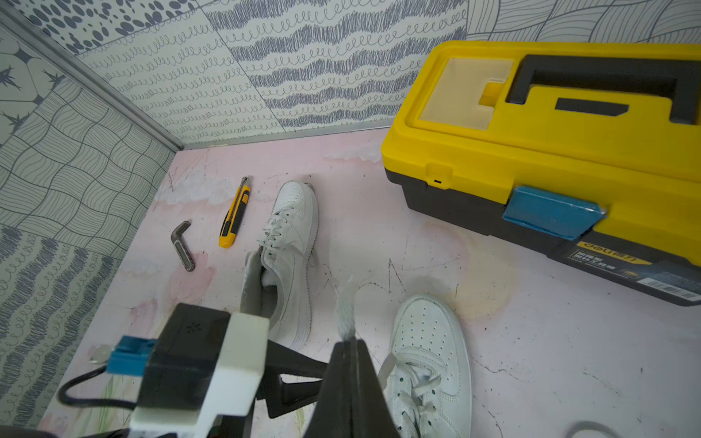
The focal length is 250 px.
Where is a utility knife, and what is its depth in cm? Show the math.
Location: (235, 212)
Opposite edges: (222, 247), (249, 177)
Apparent size = √((249 − 222)² + (247 − 177)²) = 75 px
True size ≈ 16.0 cm
Depth = focal length × true size / apparent size = 250 × 16.0 / 75 = 53.3 cm
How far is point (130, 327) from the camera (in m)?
0.505
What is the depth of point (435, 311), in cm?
30.1
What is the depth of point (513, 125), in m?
0.229
